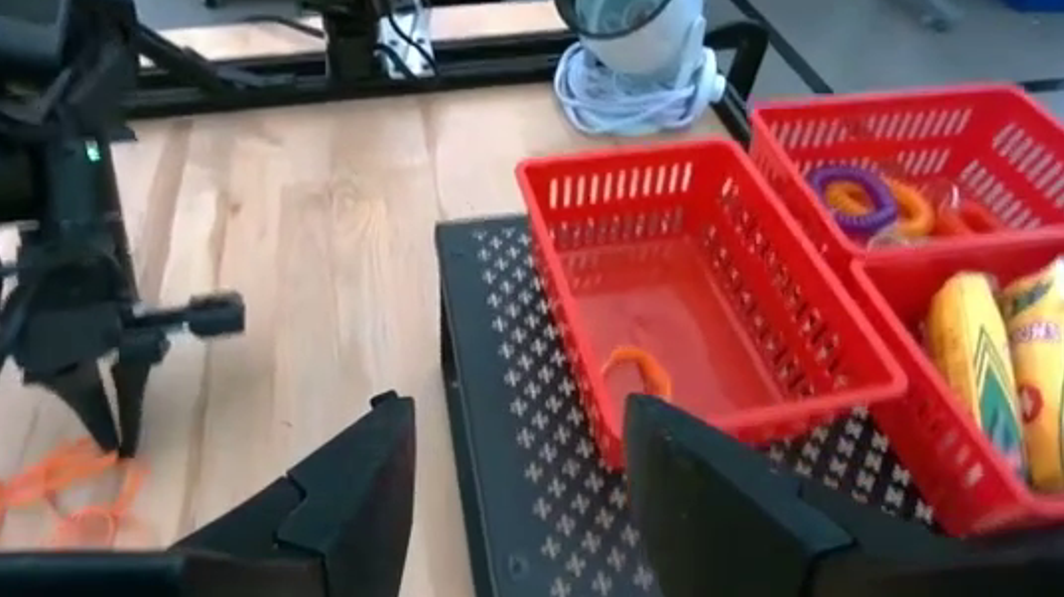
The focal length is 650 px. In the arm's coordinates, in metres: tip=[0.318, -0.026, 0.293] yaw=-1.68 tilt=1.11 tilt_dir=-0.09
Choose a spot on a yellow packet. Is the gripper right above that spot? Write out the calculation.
Yellow packet: pixel (1041, 298)
Spot straight below the gripper: below the picture
Error right in the picture: about 0.220 m
Error up in the picture: about 0.119 m
Picture right, in the arm's axes = (cos(yaw), sin(yaw)) = (cos(-1.68), sin(-1.68)) = (-0.109, -0.994)
Picture up, in the arm's axes = (-sin(yaw), cos(yaw)) = (0.994, -0.109)
Move = error right * picture right + error up * picture up = 0.220 * (-0.109, -0.994) + 0.119 * (0.994, -0.109) = (0.094, -0.232) m
Goal = tip + move = (0.318, -0.026) + (0.094, -0.232) = (0.412, -0.258) m
Distance to move = sqrt(0.094^2 + (-0.232)^2) = 0.250 m
Lined up (within 0.02 m)? 0.250 >= 0.02, so no
